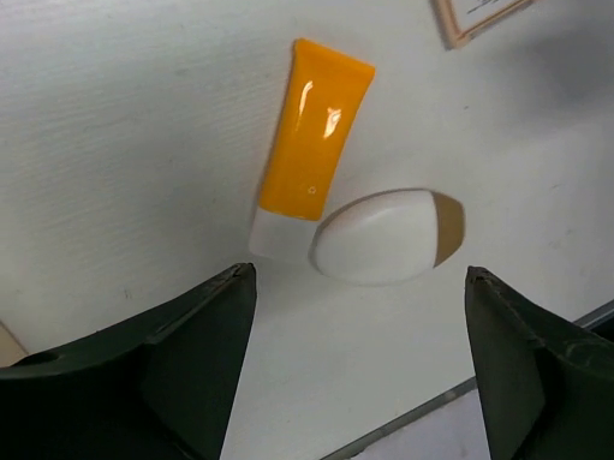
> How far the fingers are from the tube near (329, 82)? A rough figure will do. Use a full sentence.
The straight-line distance between the gripper tips and the tube near (329, 82) is 13 centimetres.
